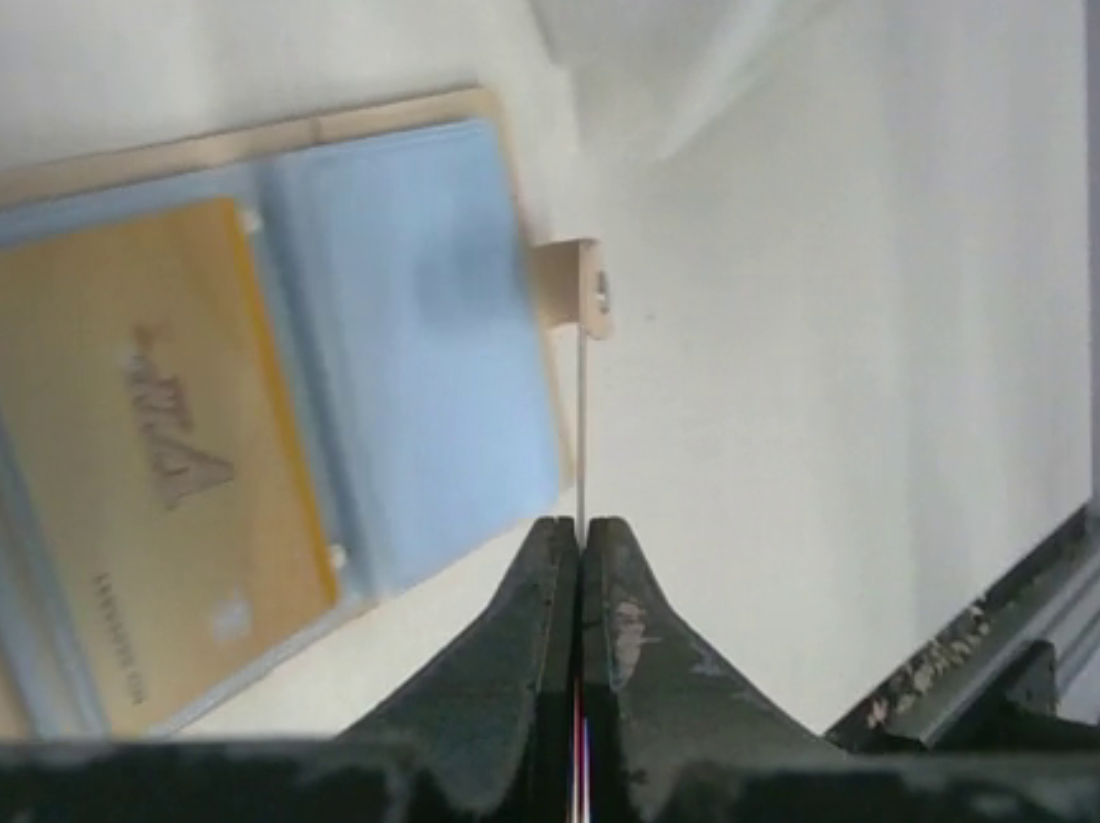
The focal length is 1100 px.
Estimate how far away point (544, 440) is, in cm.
27.3
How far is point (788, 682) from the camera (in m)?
0.397
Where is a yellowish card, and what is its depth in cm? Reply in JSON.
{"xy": [110, 308], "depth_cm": 18.8}
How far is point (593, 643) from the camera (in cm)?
9.8
